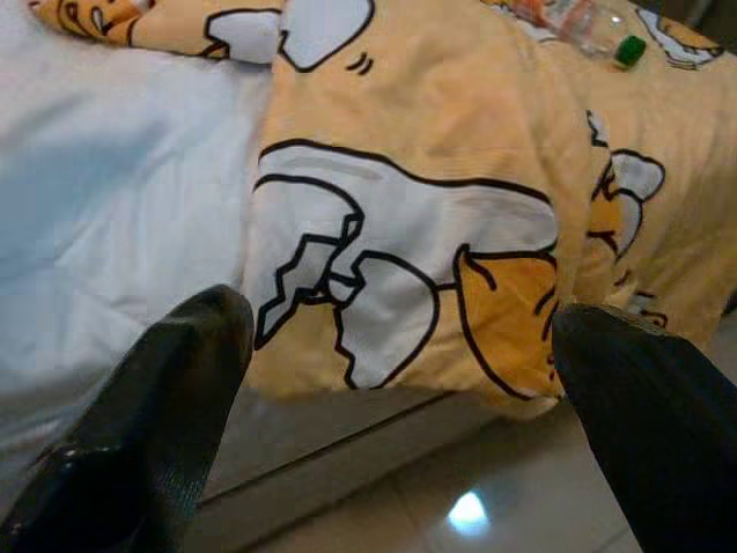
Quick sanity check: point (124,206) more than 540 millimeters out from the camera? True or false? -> false
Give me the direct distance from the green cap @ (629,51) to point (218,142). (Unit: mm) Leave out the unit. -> 522
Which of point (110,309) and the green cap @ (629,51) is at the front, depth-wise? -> point (110,309)
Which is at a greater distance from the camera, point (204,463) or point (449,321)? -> point (449,321)
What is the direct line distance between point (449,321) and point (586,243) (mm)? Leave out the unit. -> 159
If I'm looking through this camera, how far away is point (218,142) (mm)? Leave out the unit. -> 389
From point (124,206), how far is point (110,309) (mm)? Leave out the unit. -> 78
